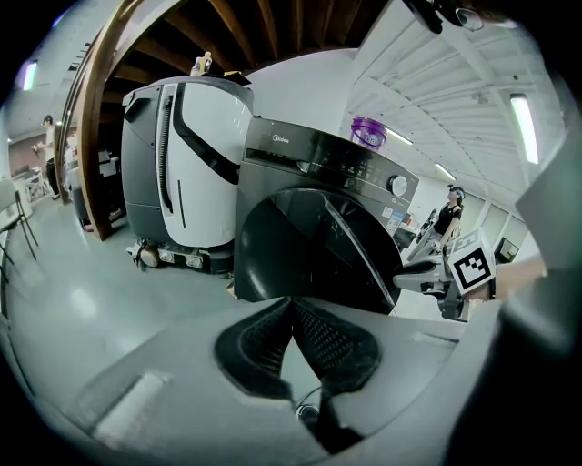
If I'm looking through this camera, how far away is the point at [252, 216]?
I'd say 41.2 cm.
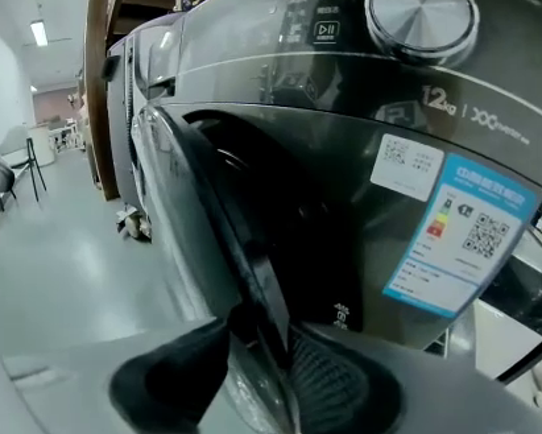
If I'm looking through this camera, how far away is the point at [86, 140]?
I'd say 135.5 cm.
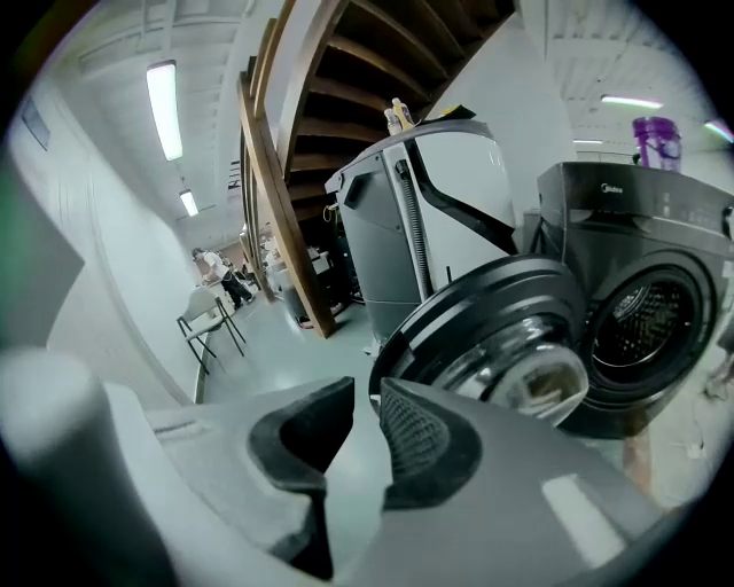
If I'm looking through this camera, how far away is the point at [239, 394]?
I'd say 104.7 cm.
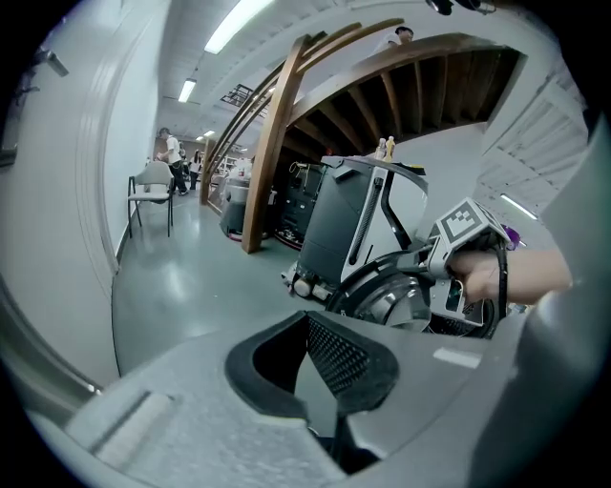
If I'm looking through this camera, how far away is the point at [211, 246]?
I'd say 137.8 cm.
